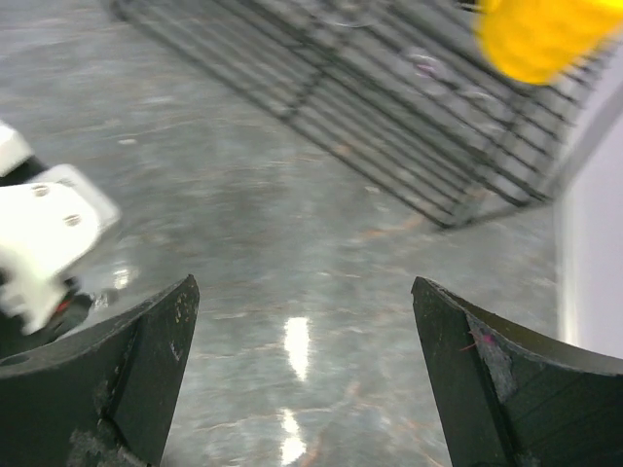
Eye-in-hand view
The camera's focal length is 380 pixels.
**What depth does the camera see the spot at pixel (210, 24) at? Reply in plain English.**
It's roughly 0.422 m from the lens.

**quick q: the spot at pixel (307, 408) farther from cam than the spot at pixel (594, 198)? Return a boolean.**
False

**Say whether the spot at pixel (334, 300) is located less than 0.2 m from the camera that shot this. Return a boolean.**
False

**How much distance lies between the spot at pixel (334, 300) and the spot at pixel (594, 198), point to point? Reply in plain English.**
Straight line: 0.335 m.

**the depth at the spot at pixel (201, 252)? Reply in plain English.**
0.394 m from the camera.

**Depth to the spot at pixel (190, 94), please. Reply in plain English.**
The spot at pixel (190, 94) sits about 0.411 m away.

